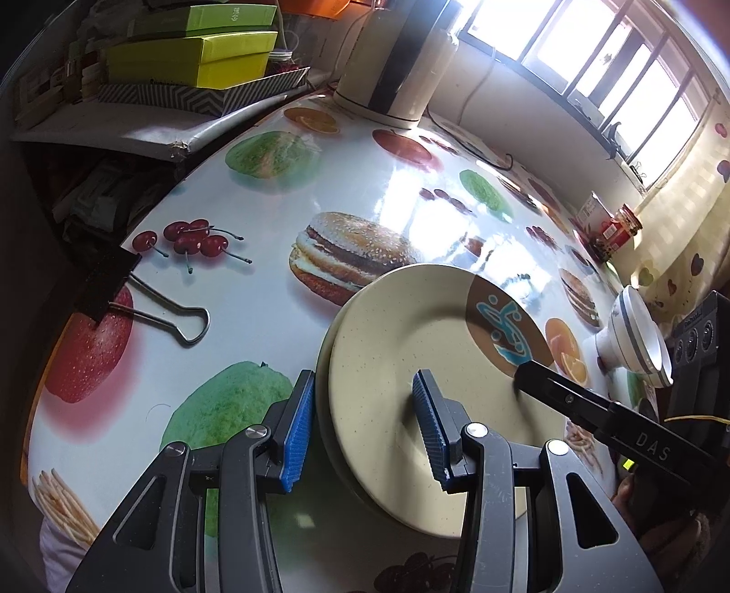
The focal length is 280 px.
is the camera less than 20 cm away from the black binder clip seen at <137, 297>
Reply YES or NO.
YES
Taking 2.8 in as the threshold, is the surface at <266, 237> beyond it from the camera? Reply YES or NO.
YES
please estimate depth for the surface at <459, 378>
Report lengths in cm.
13.7 cm
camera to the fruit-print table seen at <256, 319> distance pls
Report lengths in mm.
141 mm
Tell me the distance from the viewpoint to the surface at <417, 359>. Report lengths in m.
0.134 m
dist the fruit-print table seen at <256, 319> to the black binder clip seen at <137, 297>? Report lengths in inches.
2.9 in
